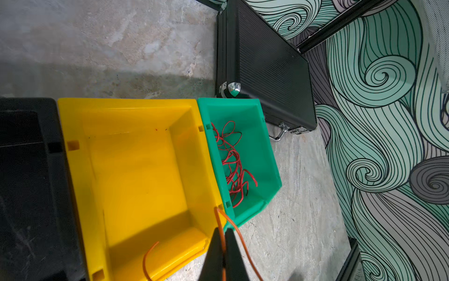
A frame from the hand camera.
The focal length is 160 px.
### relative to the yellow plastic bin seen at x=147, y=194, is the green plastic bin seen at x=219, y=110 left or right in the picture?
[A] left
[B] right
[B]

### For moving the yellow plastic bin seen at x=147, y=194 to the green plastic bin seen at x=219, y=110, state the direction in the image: up or down.
[A] up
[B] down
[A]

